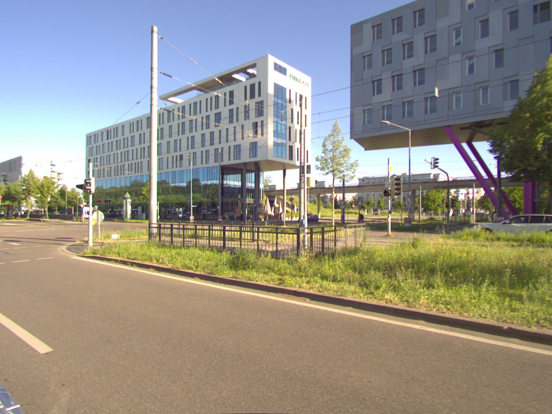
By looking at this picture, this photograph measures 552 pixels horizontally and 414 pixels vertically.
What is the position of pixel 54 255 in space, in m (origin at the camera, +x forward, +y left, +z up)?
(11.39, 7.57, -1.62)

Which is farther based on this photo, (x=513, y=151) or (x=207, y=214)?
(x=207, y=214)

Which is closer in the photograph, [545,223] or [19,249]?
[19,249]

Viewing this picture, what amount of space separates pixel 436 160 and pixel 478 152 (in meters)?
30.4

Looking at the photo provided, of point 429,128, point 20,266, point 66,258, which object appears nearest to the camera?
point 20,266

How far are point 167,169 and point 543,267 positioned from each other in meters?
77.7

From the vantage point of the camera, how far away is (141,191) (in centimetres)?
6224

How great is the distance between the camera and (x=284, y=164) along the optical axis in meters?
64.8

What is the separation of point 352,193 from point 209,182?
29.8 metres

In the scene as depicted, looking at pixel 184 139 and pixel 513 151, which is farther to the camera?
pixel 184 139

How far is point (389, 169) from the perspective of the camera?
20.2 meters

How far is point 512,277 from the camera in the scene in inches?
252

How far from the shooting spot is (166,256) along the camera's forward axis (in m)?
9.24

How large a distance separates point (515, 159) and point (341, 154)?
1437 centimetres

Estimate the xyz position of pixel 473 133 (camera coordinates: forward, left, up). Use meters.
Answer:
(47.36, -26.22, 9.52)

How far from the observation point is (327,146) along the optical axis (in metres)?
22.7

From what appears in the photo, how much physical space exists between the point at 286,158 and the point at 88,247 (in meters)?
52.0

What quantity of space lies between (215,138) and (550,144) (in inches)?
2079

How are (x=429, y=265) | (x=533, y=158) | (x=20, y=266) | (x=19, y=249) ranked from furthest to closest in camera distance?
(x=533, y=158)
(x=19, y=249)
(x=20, y=266)
(x=429, y=265)

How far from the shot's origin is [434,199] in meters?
74.8

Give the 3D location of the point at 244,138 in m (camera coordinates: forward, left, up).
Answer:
(63.03, 5.95, 12.18)

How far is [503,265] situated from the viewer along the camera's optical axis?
7.51 meters

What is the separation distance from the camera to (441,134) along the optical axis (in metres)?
47.0
